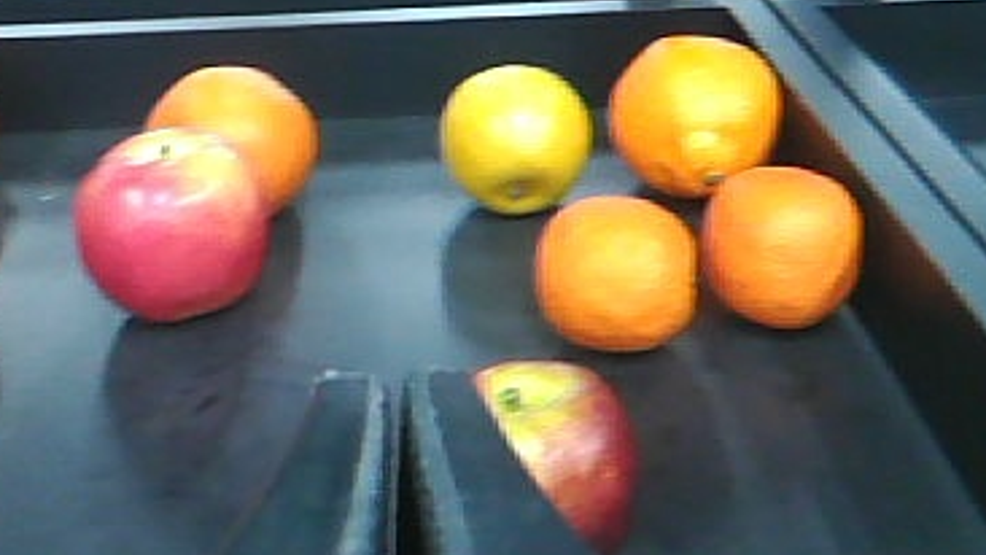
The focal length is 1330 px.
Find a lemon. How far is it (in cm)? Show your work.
Position in the image: (513, 125)
Endpoints: (440, 140), (591, 140)
Size in pixels = 591 - 440 = 151 px
Actual size ≈ 8.5 cm
Depth = focal length · actual size / size in pixels = 1330 · 8.5 / 151 = 74.9 cm
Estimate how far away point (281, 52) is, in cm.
89.1
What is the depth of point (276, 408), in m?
0.598
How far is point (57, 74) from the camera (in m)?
0.893
